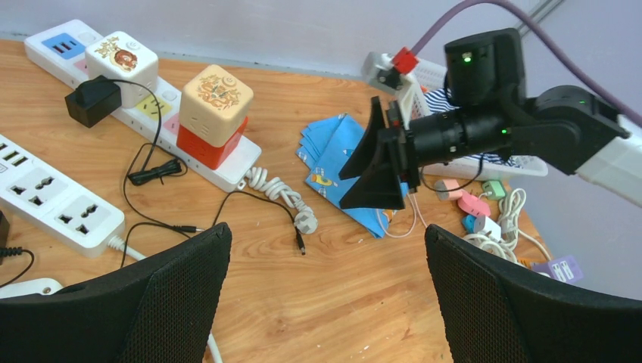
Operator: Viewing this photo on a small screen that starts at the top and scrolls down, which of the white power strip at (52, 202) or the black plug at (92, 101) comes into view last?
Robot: the white power strip
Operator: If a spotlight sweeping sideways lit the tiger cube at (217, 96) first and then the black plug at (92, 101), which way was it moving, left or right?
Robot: left
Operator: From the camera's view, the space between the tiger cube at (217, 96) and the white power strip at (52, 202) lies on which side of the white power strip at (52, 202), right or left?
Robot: right
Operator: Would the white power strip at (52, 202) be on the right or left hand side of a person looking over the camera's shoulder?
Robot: left
